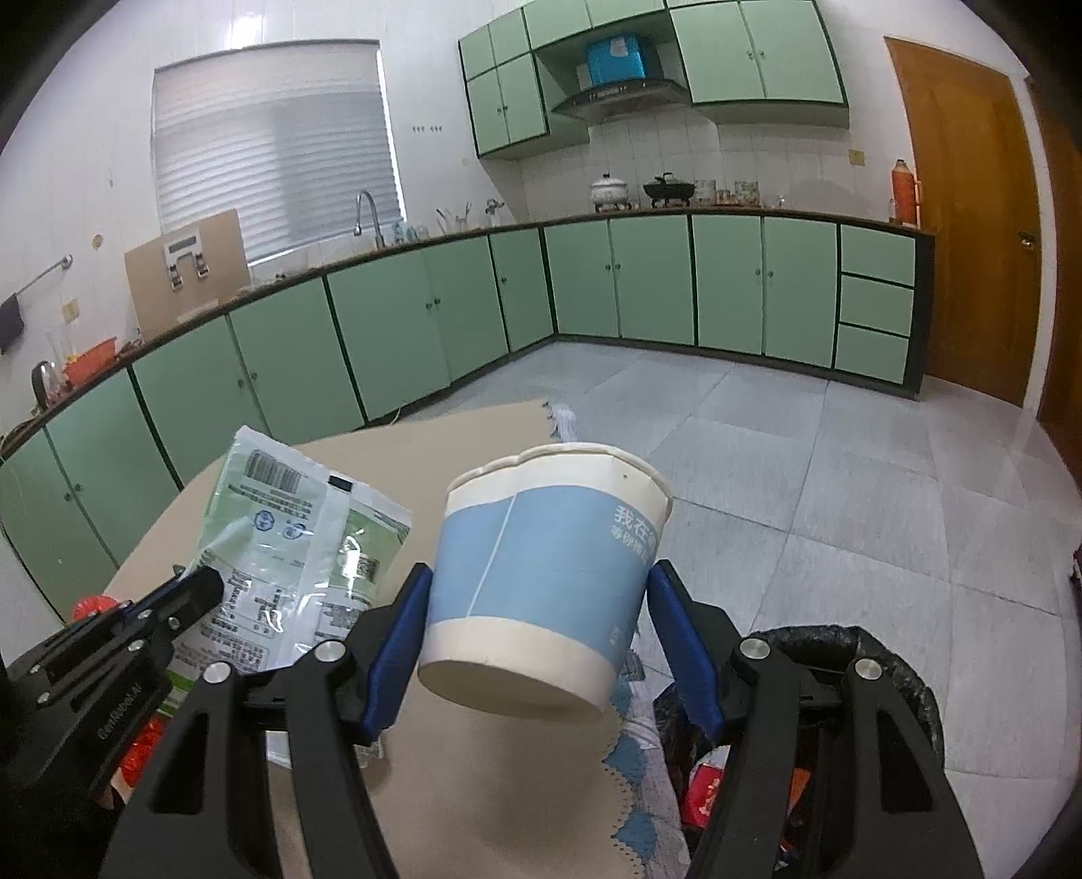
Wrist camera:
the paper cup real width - 5.9 cm
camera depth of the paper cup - 10.7 cm
